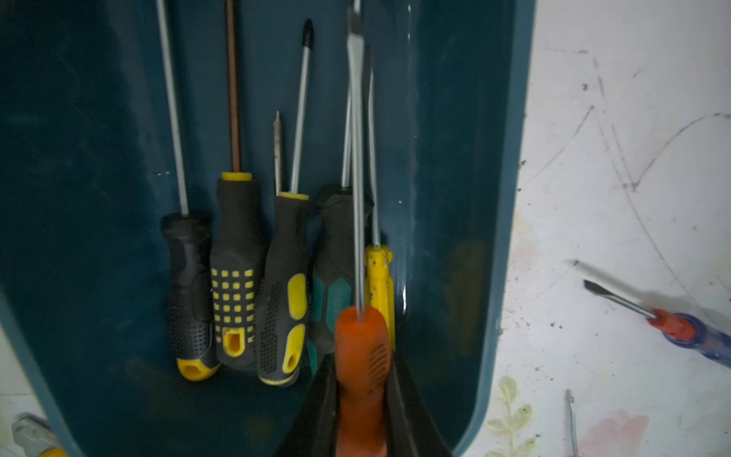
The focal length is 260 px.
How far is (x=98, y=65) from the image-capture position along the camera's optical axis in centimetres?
10.7

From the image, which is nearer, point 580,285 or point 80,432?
point 80,432

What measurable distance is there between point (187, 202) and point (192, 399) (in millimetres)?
100

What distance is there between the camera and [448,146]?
108mm

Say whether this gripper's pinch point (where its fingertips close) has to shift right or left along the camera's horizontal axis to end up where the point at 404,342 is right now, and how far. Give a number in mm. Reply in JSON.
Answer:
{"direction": "right", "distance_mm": 26}

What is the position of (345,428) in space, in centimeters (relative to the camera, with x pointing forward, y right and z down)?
(7.9, -0.5, 5.9)

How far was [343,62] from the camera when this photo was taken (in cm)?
12.3

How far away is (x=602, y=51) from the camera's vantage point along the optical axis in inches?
5.15

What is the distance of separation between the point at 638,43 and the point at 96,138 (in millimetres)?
258

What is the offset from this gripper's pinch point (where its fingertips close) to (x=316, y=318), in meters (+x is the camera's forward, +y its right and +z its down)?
(0.032, -0.022, -0.006)

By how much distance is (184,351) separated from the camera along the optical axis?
0.132 m

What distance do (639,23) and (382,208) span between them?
0.155 m

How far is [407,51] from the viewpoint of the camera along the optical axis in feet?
0.401

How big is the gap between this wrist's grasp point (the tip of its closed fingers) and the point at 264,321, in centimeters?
4.8

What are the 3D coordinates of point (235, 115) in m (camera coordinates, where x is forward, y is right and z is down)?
(0.121, -0.059, -0.048)

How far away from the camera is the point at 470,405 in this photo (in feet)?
0.340

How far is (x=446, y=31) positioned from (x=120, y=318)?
0.181 meters

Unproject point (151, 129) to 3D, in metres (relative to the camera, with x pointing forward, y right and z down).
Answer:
(0.124, -0.101, -0.042)

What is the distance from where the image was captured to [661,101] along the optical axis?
0.139 metres

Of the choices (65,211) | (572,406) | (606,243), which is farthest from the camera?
(572,406)

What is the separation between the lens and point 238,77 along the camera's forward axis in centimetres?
12.3

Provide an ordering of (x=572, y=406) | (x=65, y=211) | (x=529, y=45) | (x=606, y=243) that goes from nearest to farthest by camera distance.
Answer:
1. (x=529, y=45)
2. (x=65, y=211)
3. (x=606, y=243)
4. (x=572, y=406)

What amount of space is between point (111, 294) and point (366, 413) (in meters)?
0.118

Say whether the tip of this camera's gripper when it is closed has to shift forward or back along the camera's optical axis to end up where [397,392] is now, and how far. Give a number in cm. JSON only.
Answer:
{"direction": "back", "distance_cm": 2.3}

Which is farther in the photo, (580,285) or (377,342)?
(580,285)

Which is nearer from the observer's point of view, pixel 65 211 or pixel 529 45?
pixel 529 45

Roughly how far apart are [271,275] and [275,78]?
0.288 feet
